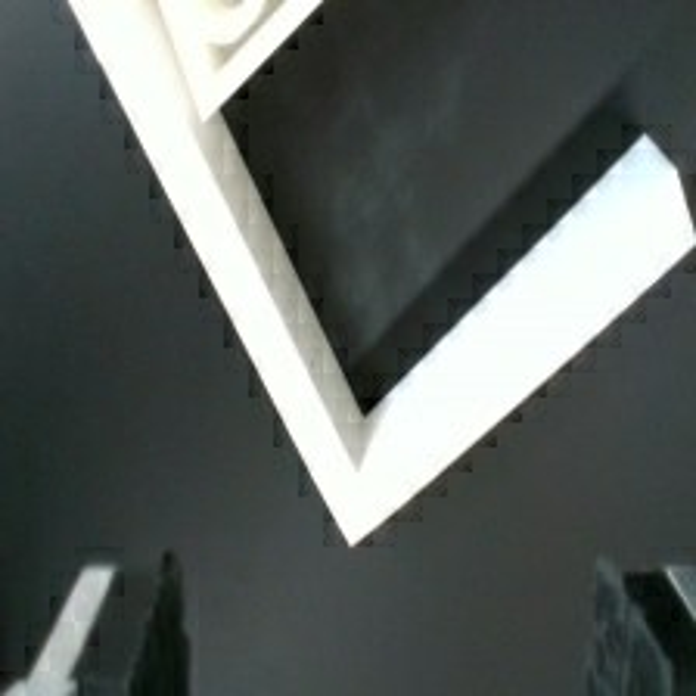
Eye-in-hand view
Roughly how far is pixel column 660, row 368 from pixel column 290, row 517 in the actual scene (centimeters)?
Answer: 19.8 cm
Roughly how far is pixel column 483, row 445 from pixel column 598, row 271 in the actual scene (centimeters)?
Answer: 8.3 cm
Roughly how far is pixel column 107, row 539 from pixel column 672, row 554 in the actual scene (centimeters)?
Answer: 33.0 cm
